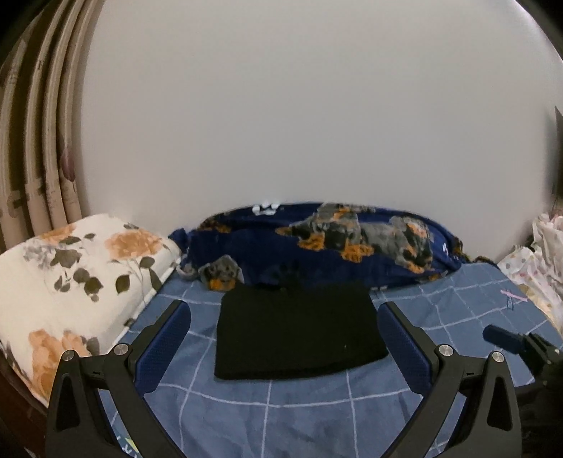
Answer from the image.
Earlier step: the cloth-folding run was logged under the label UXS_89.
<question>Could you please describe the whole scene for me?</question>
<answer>A bed covered with a blue, light-lined sheet stands against a plain pale wall, with a folded black cloth and a dark blue floral fabric on it. Cream fabric with orange flowers is at the left, and a striped curtain hangs in the upper left. Dark gripper parts are visible along the bottom of the view.</answer>
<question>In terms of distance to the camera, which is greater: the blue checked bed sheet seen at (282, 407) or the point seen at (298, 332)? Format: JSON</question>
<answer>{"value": "point seen at (298, 332)"}</answer>
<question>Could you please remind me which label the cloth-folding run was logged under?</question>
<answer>It was UXS_89.</answer>
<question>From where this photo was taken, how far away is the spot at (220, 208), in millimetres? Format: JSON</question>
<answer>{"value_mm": 639}</answer>
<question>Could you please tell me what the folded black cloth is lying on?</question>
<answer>The folded black cloth is lying on a blue bed sheet with a pattern of light lines.</answer>
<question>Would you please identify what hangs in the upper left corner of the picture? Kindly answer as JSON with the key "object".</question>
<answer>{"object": "curtain"}</answer>
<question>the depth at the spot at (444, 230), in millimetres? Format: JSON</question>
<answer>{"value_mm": 614}</answer>
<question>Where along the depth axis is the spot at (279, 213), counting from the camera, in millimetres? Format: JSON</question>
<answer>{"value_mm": 602}</answer>
